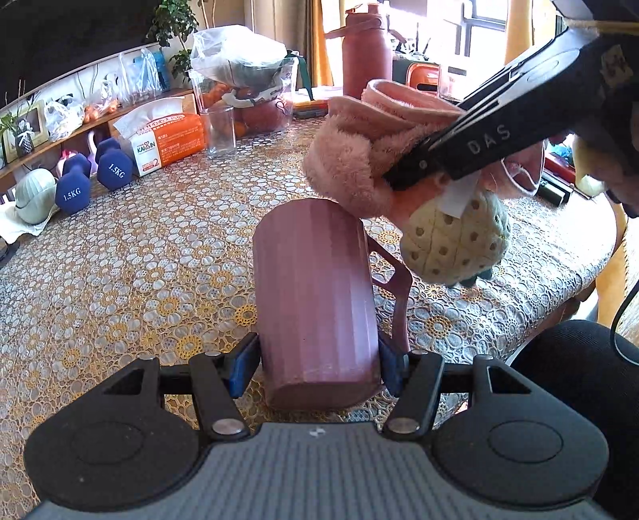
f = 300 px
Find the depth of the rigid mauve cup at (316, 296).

It's 12.4 cm away.

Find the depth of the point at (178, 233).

It's 28.4 cm away.

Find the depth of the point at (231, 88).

It's 46.5 cm away.

